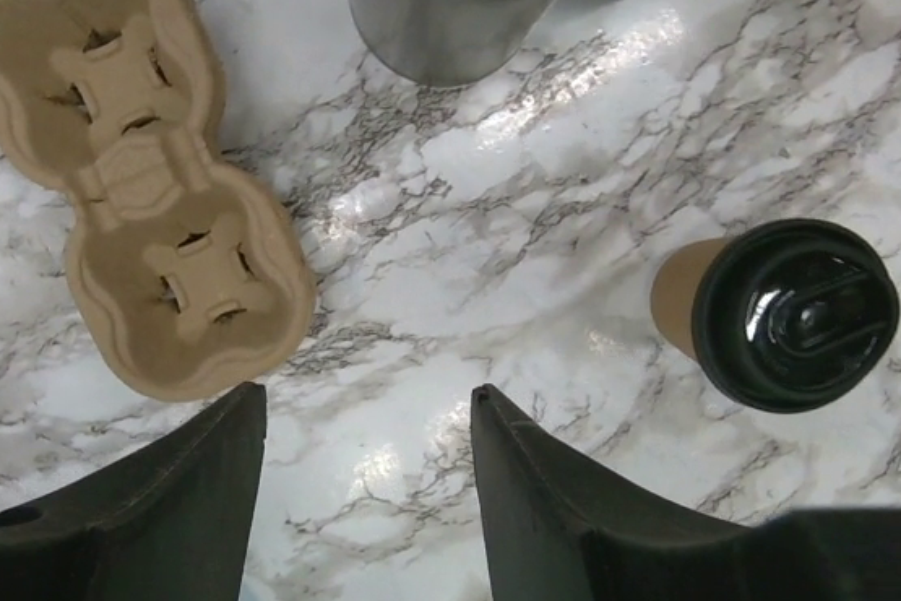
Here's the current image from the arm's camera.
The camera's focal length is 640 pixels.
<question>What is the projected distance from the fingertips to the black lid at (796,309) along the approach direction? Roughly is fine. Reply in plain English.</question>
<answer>9 cm ahead.</answer>
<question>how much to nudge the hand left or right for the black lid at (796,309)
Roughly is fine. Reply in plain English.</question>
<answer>Probably 18 cm to the right.</answer>
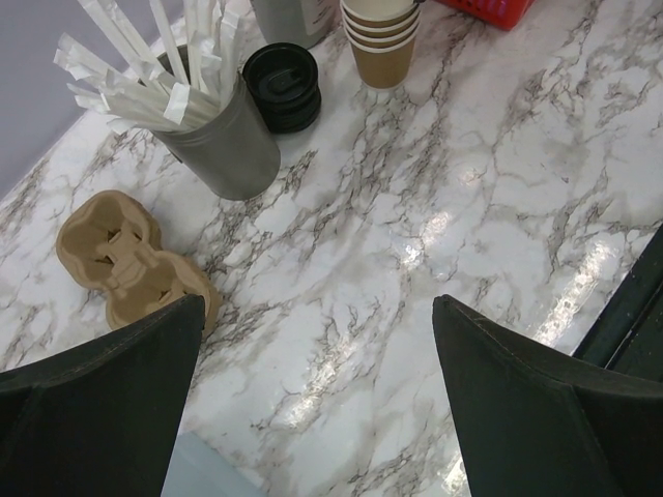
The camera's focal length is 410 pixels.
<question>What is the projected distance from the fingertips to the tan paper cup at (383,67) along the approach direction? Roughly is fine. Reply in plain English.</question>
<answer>40 cm ahead.</answer>
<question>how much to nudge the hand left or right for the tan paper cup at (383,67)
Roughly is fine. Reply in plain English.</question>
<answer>Probably 7 cm to the right.</answer>
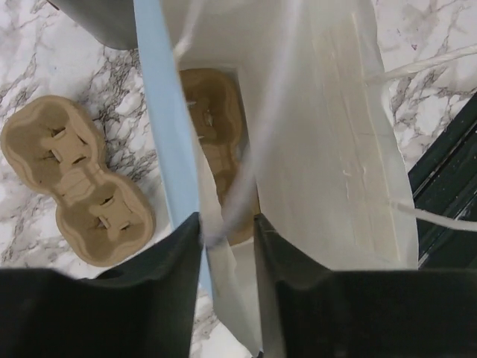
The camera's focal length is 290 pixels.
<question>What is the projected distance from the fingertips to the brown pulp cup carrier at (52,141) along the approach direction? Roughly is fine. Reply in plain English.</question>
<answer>20 cm ahead.</answer>
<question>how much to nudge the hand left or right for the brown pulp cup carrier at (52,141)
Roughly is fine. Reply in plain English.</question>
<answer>Probably 24 cm to the left.</answer>
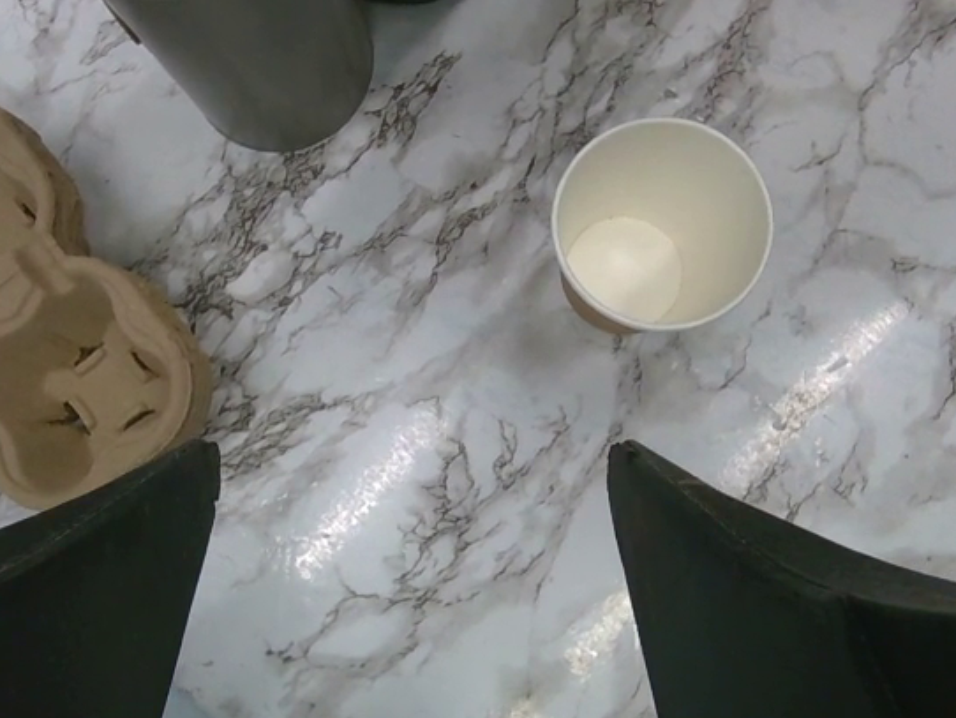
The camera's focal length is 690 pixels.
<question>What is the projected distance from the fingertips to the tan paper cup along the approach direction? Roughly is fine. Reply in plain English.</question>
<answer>20 cm ahead.</answer>
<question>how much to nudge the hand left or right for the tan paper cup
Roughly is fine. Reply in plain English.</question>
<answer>Probably 12 cm to the right.</answer>
